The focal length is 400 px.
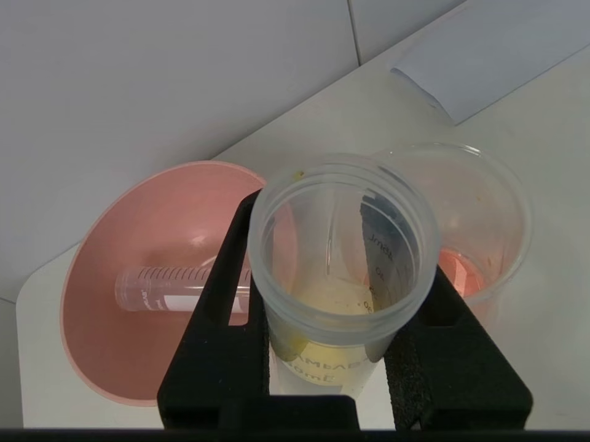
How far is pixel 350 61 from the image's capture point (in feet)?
1.221

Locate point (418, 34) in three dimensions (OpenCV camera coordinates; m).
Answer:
(0.116, -0.175, 0.372)

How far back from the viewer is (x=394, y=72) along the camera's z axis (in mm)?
356

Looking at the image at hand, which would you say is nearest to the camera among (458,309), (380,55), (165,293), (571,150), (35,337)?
(458,309)

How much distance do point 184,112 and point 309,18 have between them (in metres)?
0.127

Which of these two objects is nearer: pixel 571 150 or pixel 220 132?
pixel 571 150

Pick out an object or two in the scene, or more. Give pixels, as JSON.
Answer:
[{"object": "yellow tube", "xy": [340, 269]}]

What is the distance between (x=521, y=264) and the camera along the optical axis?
0.242 metres

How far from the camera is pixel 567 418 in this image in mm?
210

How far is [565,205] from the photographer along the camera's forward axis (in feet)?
0.858

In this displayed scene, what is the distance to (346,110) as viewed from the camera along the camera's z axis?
35.2 cm

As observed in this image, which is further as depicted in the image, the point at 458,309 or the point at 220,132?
the point at 220,132

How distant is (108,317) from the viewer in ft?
0.842

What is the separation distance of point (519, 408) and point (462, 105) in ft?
0.979

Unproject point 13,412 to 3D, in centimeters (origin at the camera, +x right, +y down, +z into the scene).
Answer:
(-35.0, 23.8, 47.8)

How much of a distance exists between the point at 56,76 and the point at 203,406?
0.268 m

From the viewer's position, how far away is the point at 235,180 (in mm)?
256

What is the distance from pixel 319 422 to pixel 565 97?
33.2cm
